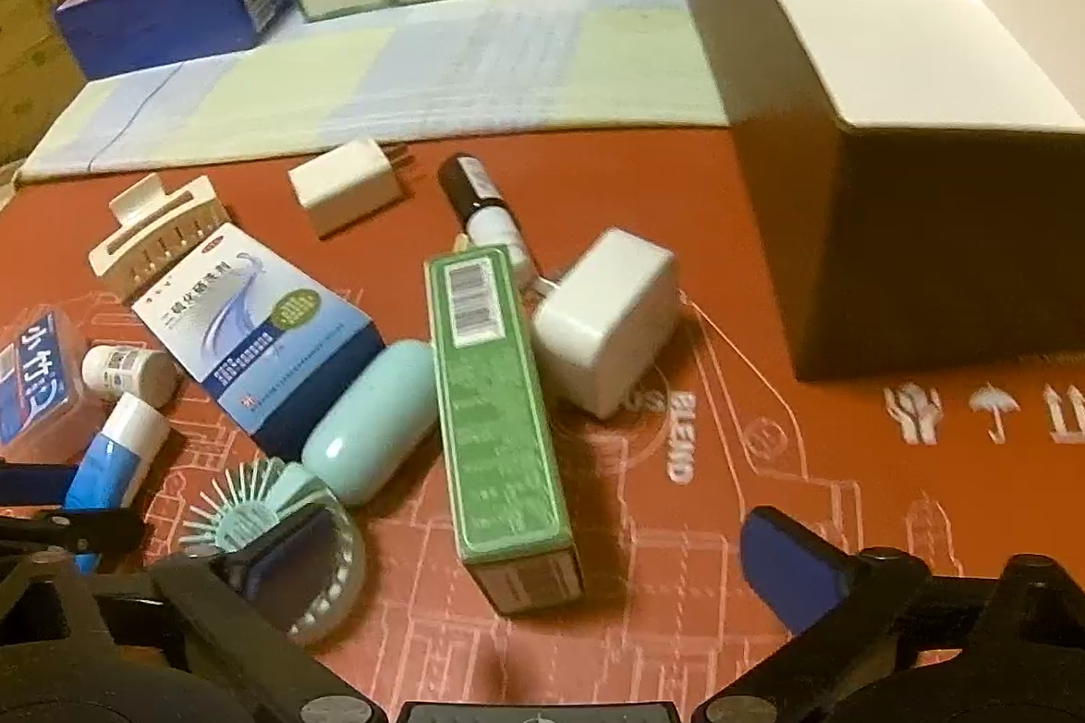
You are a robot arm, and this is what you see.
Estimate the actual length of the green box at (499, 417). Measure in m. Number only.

0.124

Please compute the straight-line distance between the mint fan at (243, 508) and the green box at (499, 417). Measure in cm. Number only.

9.7

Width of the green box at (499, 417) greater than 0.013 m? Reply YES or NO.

YES

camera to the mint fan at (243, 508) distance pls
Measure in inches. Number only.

8.5

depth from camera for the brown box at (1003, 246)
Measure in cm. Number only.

18.4

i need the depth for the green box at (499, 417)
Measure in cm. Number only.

19.8

